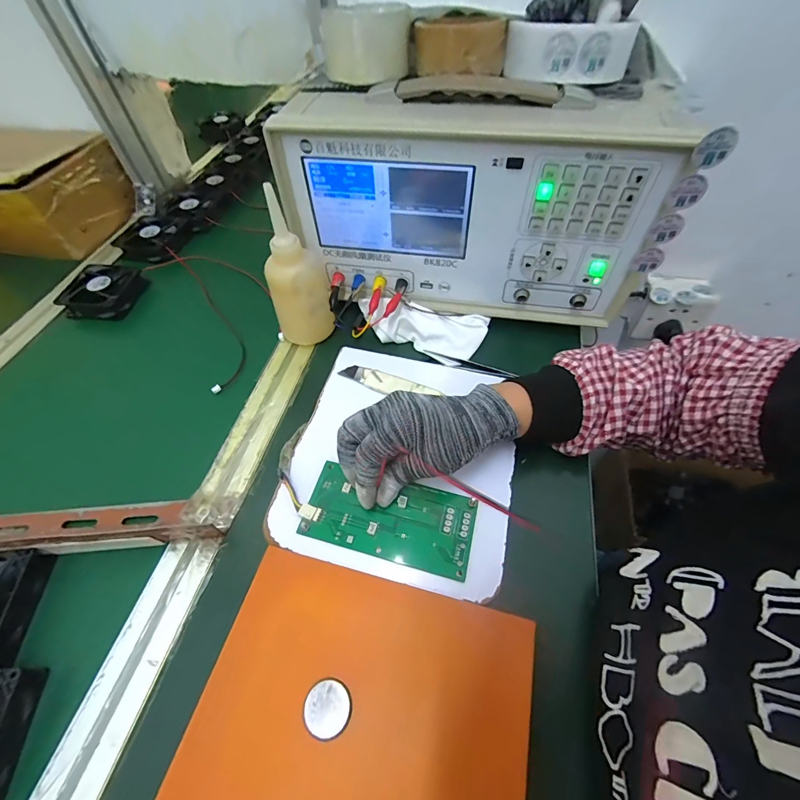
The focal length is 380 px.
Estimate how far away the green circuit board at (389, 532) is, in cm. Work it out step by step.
Endpoints: (299, 511), (469, 556)
True size ≈ 14.2 cm
Size in the image = √((469 - 299)² + (556 - 511)²) = 176 px
Distance from the camera = focal length × true size / size in the image = 380 × 14.2 / 176 = 30.7 cm
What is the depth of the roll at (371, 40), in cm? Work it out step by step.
Endpoints: (321, 44), (408, 44)
True size ≈ 8.4 cm
Size in the image = 408 - 321 = 87 px
Distance from the camera = focal length × true size / size in the image = 380 × 8.4 / 87 = 36.7 cm
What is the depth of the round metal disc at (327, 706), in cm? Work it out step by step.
Endpoints: (327, 678), (327, 741)
True size ≈ 3.9 cm
Size in the image = 741 - 678 = 63 px
Distance from the camera = focal length × true size / size in the image = 380 × 3.9 / 63 = 23.5 cm
